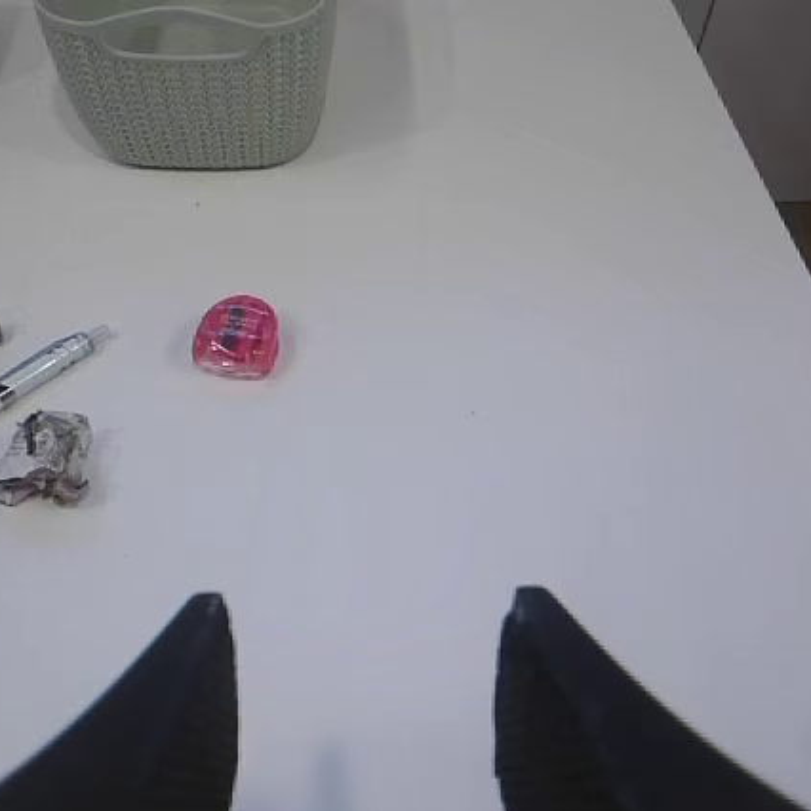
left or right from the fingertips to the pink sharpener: left
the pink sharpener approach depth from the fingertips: 30.9 centimetres
